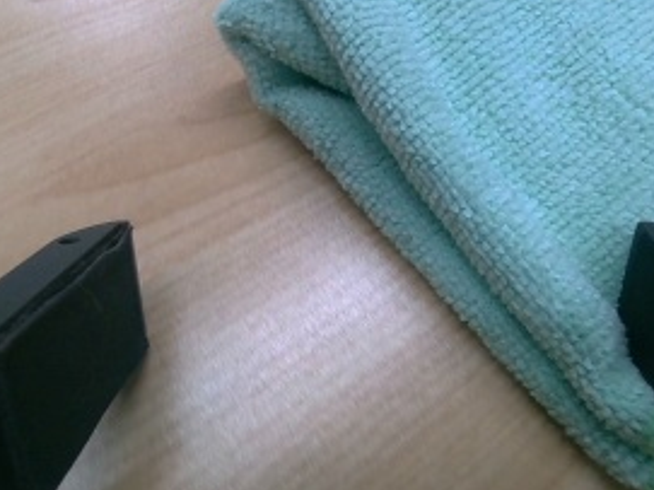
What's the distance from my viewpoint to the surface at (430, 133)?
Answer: 8.7cm
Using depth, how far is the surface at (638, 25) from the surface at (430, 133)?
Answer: 5.1cm
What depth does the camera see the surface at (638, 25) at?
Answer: 9.9cm
